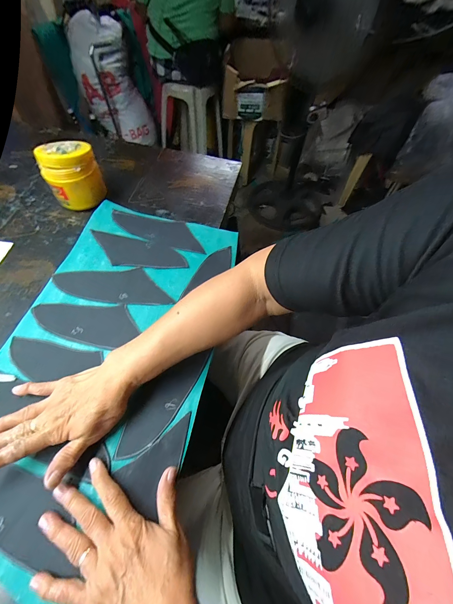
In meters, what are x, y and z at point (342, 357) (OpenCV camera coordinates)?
(0.096, 0.046, 0.209)

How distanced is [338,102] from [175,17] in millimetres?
962

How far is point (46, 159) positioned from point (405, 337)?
57.2 centimetres

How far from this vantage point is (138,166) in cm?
60.3

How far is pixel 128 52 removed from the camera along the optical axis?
1.718m

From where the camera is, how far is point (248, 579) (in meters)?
0.327

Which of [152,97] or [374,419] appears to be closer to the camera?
[374,419]

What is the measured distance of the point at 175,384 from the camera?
353 millimetres

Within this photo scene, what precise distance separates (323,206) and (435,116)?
24.62 inches

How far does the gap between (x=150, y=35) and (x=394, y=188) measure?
1.502 m

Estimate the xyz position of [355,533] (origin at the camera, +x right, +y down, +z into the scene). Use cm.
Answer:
(8.5, 15.3, 16.8)

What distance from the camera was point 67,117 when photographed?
1.804 m

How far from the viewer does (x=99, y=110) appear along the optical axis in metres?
1.688

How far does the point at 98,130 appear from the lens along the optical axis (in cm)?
184.7

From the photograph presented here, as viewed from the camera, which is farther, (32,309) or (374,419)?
(32,309)

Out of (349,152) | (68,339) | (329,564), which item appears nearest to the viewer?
(329,564)

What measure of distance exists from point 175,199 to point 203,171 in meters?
0.127

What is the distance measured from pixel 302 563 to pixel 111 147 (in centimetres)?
83.6

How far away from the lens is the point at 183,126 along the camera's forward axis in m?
1.810

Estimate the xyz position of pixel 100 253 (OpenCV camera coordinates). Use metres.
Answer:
(-0.227, -0.087, 0.457)

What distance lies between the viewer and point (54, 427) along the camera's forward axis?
0.931 ft

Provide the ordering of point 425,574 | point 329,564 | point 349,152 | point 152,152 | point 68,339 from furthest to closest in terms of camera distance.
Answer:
point 349,152 → point 152,152 → point 68,339 → point 329,564 → point 425,574

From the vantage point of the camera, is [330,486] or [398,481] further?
[330,486]
